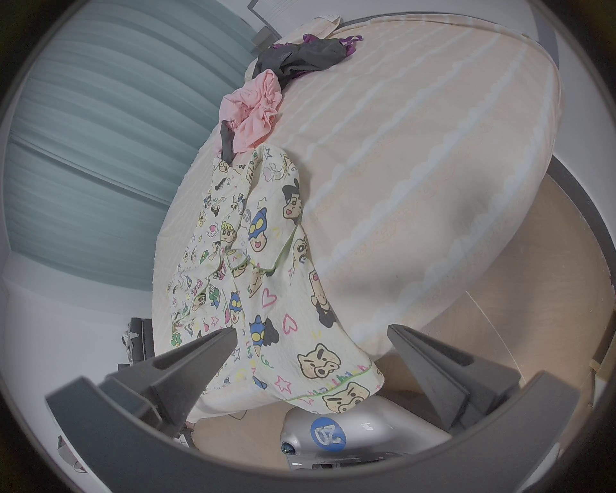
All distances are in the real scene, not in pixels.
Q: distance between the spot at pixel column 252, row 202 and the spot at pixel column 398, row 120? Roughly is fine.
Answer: 10in
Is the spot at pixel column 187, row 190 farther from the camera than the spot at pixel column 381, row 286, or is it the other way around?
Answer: the spot at pixel column 187, row 190
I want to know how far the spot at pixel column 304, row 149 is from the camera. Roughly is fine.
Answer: 10in
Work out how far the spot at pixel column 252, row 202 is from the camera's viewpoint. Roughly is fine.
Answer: 11in
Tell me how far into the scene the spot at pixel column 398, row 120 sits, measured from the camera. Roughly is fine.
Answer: 6in
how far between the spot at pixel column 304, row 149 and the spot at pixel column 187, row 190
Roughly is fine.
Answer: 34in
